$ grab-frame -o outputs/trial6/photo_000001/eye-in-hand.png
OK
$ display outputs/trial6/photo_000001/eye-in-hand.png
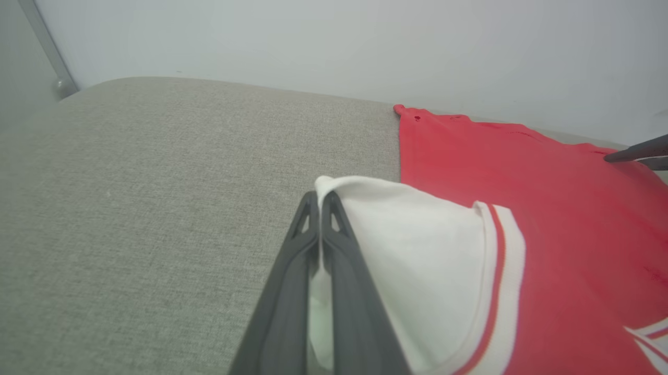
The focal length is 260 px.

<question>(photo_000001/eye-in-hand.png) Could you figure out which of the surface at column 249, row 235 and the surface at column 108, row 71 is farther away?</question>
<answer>the surface at column 108, row 71</answer>
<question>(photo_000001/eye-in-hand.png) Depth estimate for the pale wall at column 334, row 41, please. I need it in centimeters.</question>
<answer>around 50.0 centimetres</answer>
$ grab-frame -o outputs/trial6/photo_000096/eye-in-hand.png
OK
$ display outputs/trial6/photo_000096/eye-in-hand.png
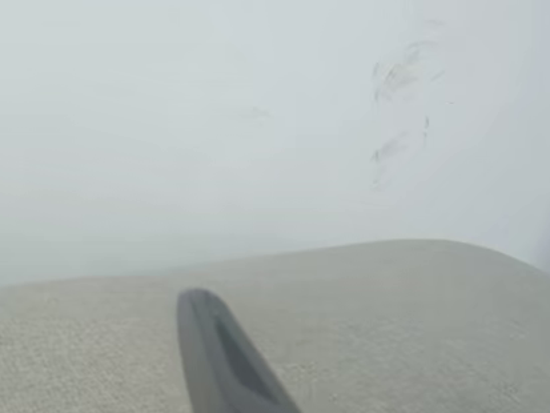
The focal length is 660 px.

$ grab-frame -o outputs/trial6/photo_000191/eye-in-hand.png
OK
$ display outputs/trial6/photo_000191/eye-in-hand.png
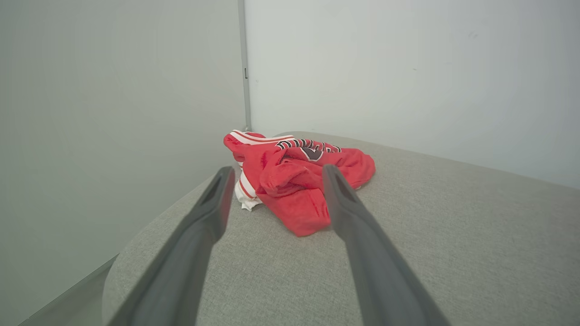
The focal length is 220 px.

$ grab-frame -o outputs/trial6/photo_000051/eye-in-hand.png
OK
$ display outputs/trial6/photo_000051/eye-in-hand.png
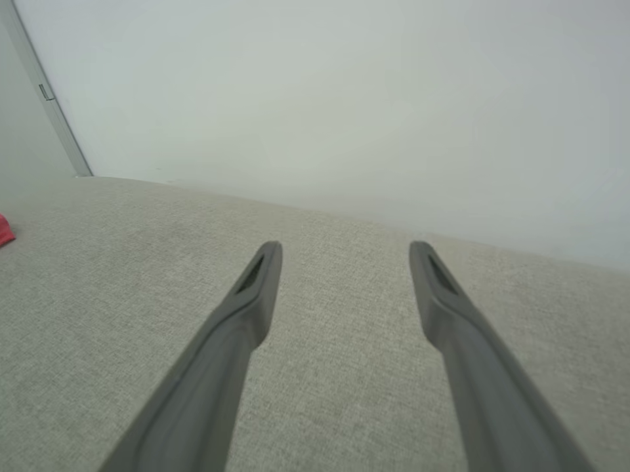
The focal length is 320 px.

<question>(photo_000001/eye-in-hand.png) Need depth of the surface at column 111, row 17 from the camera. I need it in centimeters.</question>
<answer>around 49.0 centimetres</answer>
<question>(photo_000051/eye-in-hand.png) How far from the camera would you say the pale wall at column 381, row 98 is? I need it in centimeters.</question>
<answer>around 42.0 centimetres</answer>
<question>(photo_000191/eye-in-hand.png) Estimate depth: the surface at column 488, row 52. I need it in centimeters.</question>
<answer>around 50.3 centimetres</answer>
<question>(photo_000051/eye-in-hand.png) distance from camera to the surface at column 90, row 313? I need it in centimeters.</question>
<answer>around 23.9 centimetres</answer>
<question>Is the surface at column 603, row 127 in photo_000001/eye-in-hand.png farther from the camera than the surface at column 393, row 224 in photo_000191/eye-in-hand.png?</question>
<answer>yes</answer>
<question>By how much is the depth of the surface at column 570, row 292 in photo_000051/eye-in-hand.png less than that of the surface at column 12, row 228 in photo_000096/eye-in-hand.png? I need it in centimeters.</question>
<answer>35.0 centimetres</answer>
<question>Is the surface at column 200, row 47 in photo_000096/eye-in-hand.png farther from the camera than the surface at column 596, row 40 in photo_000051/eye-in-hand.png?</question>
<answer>yes</answer>
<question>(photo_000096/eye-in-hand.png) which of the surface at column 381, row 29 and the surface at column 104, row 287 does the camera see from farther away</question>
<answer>the surface at column 381, row 29</answer>
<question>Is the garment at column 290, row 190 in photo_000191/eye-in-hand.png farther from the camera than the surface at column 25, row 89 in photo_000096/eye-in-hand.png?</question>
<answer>no</answer>
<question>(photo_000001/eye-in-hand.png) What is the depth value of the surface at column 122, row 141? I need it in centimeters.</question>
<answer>around 24.1 centimetres</answer>
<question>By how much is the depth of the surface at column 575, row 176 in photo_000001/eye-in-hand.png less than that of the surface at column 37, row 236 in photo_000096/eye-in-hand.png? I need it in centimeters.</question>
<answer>30.7 centimetres</answer>
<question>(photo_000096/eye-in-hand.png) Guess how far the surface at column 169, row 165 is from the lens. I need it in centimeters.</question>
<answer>around 65.6 centimetres</answer>
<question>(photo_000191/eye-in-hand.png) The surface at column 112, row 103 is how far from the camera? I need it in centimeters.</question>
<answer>around 49.2 centimetres</answer>
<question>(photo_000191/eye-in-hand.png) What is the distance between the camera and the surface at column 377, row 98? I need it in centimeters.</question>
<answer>around 66.2 centimetres</answer>
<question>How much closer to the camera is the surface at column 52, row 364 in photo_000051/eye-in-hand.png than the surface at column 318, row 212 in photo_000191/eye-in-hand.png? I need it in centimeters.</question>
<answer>7.0 centimetres</answer>
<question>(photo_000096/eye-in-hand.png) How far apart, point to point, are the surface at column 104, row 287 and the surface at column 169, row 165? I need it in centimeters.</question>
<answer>around 23.5 centimetres</answer>
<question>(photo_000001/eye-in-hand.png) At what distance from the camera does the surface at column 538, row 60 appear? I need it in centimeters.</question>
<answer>around 49.6 centimetres</answer>
